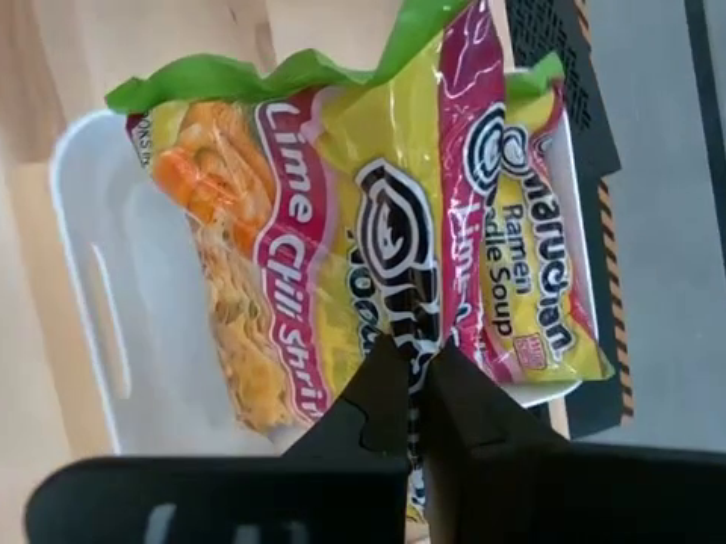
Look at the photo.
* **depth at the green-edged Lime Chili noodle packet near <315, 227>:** 11.2cm
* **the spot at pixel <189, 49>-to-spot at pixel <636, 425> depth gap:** 122.0cm
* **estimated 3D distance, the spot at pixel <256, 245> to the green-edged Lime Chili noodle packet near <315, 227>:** 2.0cm
